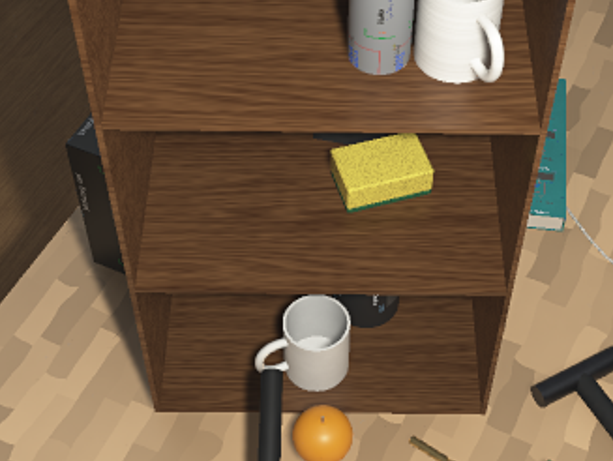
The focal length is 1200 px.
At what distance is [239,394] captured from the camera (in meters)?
1.334

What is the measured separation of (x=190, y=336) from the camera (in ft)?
4.534

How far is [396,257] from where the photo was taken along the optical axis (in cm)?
116.4

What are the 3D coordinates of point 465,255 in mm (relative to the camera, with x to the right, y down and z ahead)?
(155, 25, 1165)

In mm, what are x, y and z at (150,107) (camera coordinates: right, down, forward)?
(-126, -100, 976)

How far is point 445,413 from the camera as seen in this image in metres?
1.321

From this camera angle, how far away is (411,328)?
138.5 centimetres

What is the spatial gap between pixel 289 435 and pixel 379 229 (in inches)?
10.65

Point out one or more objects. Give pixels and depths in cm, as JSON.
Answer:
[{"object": "mug", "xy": [460, 27], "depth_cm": 94.2}]

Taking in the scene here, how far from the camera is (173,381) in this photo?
1.346 metres

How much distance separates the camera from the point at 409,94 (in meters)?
0.983

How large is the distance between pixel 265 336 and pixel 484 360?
256 millimetres

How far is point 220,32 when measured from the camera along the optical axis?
1030mm
